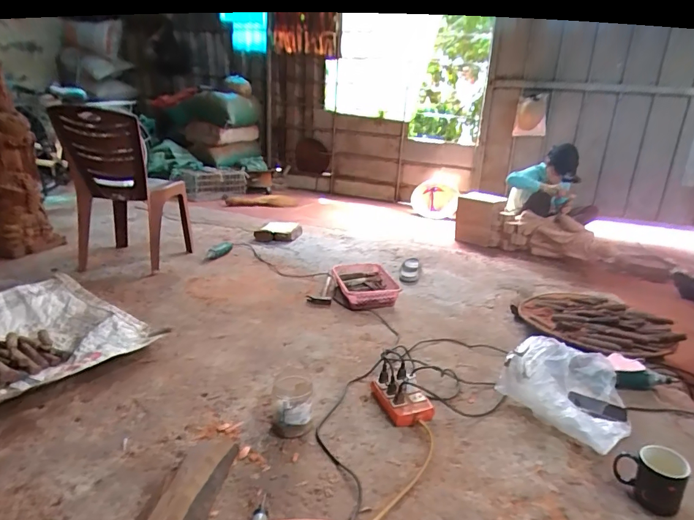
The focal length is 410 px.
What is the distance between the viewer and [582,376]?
3.518 feet

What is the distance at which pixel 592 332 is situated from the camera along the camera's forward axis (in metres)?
1.234

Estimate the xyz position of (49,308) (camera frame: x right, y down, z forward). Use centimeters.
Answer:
(-82.4, 13.5, 124.8)

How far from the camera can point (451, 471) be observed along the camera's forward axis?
0.837 meters

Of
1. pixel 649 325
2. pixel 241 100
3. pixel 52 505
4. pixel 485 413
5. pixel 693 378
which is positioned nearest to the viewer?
pixel 52 505

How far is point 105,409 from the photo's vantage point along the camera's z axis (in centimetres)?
96.2

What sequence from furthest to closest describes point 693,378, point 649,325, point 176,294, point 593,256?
point 593,256 > point 176,294 > point 649,325 > point 693,378

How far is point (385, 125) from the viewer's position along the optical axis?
8.261 feet

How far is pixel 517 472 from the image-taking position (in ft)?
2.718

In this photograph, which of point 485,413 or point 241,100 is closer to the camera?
point 485,413

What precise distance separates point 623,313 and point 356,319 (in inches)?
36.28

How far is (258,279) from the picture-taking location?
1.724 m

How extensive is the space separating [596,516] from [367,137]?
227.7cm

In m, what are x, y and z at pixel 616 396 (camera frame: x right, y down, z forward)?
(0.693, 0.350, 0.999)

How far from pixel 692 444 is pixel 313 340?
39.80 inches

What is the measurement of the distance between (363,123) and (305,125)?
0.346 metres

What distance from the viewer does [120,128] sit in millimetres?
1354

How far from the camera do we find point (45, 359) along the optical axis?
1.076m

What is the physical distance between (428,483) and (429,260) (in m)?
1.363

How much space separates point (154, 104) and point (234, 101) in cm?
44.2

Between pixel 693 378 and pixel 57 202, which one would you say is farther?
pixel 57 202

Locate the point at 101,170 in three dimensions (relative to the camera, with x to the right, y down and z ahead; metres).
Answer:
(-0.838, -0.311, 1.525)

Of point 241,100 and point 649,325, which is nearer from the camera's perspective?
point 649,325
